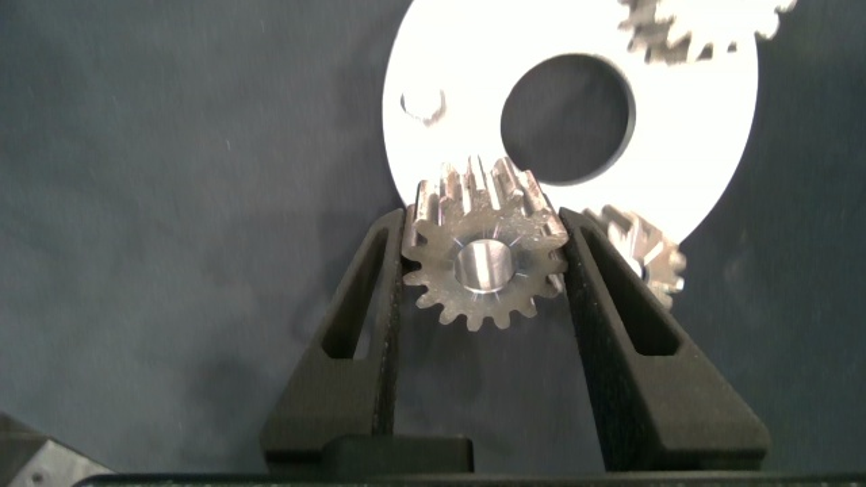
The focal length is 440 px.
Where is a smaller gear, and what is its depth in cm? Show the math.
Location: (483, 264)
Edge pixels: (403, 244), (563, 244)
Size in the image = 563 − 403 = 160 px
Real size ≈ 3.8 cm
Distance = focal length × real size / size in the image = 440 × 3.8 / 160 = 10.4 cm
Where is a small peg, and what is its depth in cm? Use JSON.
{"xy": [426, 104], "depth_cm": 14.9}
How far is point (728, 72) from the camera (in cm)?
15.8
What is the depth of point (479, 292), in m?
0.112
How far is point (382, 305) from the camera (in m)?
0.086
